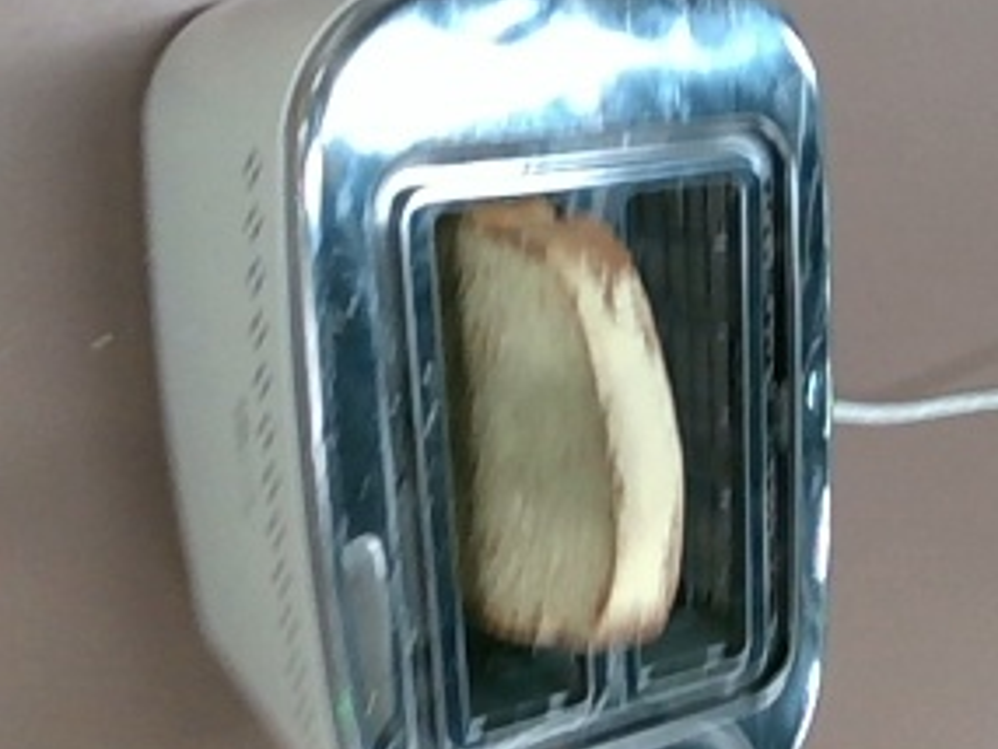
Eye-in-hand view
The maximum extent of the bread at (569, 439) is roughly 10.3 centimeters.
The camera's distance to the toaster at (327, 120) comes out to 30.0 centimeters.
From the viewpoint of this photo, the bread at (569, 439) is 30.7 centimeters away.
